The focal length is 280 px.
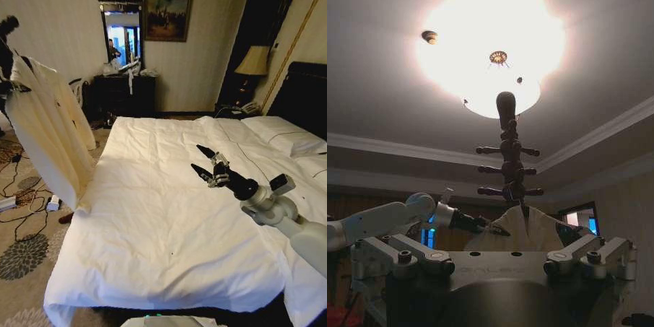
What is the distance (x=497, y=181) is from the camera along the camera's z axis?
4913 mm

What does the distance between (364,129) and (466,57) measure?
1691mm

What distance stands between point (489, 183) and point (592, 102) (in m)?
2.427

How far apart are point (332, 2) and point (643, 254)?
436.3cm

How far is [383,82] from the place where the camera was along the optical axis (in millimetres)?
2428

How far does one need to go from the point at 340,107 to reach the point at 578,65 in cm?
228.9

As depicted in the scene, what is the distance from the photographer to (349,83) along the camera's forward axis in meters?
2.414

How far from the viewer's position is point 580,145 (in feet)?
12.364

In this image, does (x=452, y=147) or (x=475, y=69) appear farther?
(x=452, y=147)

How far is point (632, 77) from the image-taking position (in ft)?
8.419

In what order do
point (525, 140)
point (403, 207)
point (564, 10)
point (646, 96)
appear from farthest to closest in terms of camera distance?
1. point (525, 140)
2. point (646, 96)
3. point (564, 10)
4. point (403, 207)

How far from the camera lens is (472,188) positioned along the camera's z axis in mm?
4937

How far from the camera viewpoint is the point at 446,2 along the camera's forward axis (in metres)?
1.728

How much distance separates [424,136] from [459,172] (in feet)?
3.452

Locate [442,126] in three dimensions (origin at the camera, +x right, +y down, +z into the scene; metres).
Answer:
(-0.561, -0.427, 3.245)

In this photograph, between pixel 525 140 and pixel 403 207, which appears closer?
pixel 403 207

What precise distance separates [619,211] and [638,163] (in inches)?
30.44

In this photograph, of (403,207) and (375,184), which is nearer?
(403,207)

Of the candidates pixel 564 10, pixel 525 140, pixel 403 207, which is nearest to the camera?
pixel 403 207

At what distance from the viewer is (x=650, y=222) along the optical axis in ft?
12.720

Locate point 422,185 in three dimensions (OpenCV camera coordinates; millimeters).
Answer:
(-1125, 353, 4582)

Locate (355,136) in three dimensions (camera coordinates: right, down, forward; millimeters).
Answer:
(-1665, -331, 3387)

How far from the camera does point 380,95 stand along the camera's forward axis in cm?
260.0
